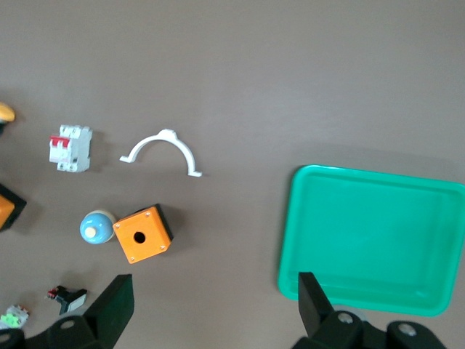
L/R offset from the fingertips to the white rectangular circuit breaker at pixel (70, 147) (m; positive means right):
-0.262
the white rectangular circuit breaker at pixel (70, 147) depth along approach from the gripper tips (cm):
31.8
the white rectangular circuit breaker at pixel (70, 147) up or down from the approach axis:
up
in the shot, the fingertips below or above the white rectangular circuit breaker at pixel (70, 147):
below
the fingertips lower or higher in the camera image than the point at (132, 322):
higher
